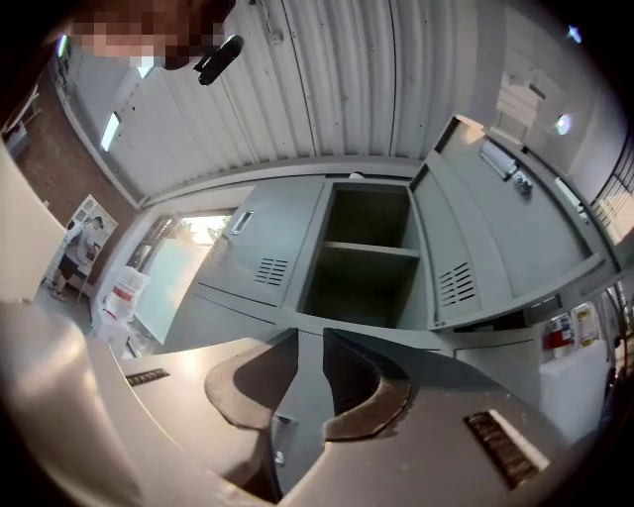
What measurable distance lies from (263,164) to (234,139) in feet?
1.485

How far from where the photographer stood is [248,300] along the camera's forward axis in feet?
0.953

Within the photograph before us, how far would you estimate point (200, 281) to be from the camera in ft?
1.115

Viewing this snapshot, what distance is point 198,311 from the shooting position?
0.292m

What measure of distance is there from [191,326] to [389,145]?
1.724m

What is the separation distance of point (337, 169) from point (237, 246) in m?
1.208

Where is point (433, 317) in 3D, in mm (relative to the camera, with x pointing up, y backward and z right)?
(-112, -212, 209)

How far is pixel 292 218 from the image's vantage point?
40.6 cm

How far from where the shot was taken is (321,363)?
20.8 cm

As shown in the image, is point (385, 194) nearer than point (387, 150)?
Yes

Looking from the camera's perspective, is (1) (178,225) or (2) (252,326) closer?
(2) (252,326)

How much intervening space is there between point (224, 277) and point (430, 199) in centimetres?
55.0

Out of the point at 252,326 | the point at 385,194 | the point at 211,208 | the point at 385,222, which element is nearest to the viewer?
the point at 252,326

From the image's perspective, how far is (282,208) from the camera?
1.442ft

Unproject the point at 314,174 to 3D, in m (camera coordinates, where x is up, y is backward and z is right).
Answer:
(0.751, -1.327, -0.003)

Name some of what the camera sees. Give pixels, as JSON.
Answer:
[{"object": "door", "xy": [494, 239]}]

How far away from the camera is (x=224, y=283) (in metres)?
0.324

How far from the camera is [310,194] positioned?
0.456 m
